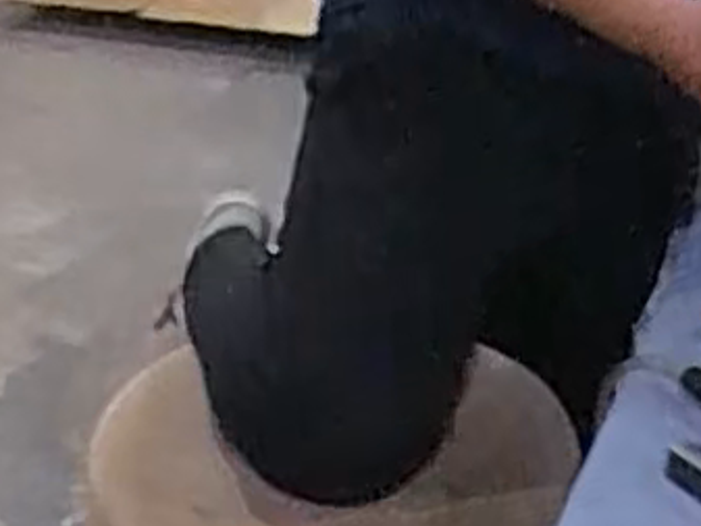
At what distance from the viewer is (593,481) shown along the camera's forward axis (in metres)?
0.916

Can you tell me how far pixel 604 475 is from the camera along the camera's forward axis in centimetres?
91.8

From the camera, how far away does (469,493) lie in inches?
49.18

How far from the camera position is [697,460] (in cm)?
88.5

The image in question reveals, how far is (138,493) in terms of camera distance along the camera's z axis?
1.171 m
